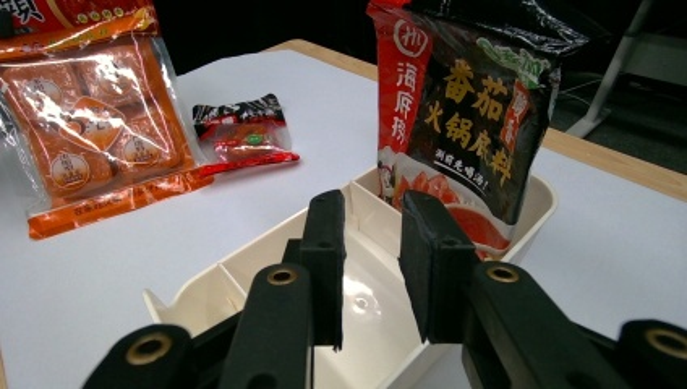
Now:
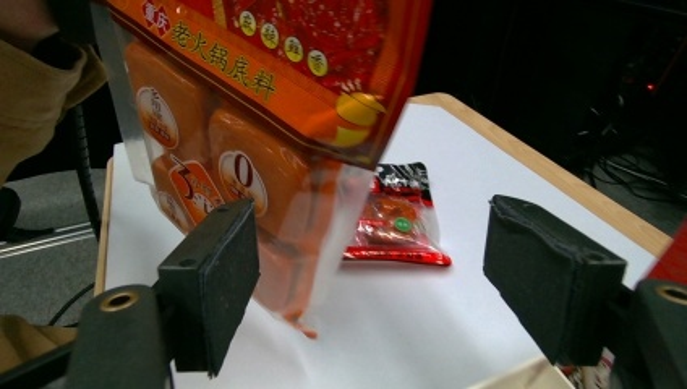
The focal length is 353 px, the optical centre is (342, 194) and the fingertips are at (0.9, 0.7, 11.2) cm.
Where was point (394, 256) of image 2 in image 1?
[249, 163]
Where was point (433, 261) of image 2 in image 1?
[283, 159]
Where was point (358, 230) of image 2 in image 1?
[215, 150]
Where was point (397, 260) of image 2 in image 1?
[253, 165]
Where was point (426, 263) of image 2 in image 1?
[278, 161]
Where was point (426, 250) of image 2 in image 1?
[277, 152]
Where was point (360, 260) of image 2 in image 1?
[222, 172]
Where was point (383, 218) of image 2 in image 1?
[237, 138]
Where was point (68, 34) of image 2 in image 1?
out of view
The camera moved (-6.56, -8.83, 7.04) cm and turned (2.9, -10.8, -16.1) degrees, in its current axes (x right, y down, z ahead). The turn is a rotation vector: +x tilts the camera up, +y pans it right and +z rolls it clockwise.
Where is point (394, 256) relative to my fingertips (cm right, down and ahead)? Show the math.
Same point in image 1: (249, 163)
Lens distortion: small
Corrected for the turn = (249, 163) rotated by (-2.9, 10.8, 16.1) degrees = (326, 167)
Parallax in y = 167 - 256 = -89 px
Pixels from centre = 167 - 194 = -27 px
Depth = (focal length × move down - pixels from centre × move ahead) / parallax = (353 × (-8.83) - (-27) × 7.04) / (-89) = (-3116.99 - (-190.08)) / (-89) = -2926.91 / (-89) = 32.9 cm
Right of the camera = (x - centre x) × depth / focal length = (394 - 342) × 32.9 / 353 = 4.8 cm
Down from the camera = (y - centre y) × depth / focal length = (256 - 194) × 32.9 / 353 = 5.8 cm
From the fingertips = (right, down, depth) - fingertips = (4.8, 5.8, 32.9) - (0.9, 0.7, 11.2) = (3.9, 5.1, 21.7) cm
Between the fingers? no
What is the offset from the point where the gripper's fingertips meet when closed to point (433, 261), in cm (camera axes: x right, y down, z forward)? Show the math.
Same point in image 1: (283, 159)
Lens distortion: small
Corrected for the turn = (283, 159) rotated by (-2.9, 10.8, 16.1) degrees = (359, 172)
Parallax in y = 172 - 261 = -89 px
Pixels from centre = 172 - 194 = -22 px
Depth = (focal length × move down - pixels from centre × move ahead) / parallax = (353 × (-8.83) - (-22) × 7.04) / (-89) = (-3116.99 - (-154.88)) / (-89) = -2962.11 / (-89) = 33.3 cm
Right of the camera = (x - centre x) × depth / focal length = (433 - 342) × 33.3 / 353 = 8.6 cm
Down from the camera = (y - centre y) × depth / focal length = (261 - 194) × 33.3 / 353 = 6.3 cm
From the fingertips = (right, down, depth) - fingertips = (8.6, 6.3, 33.3) - (0.9, 0.7, 11.2) = (7.7, 5.6, 22.1) cm
Between the fingers? no
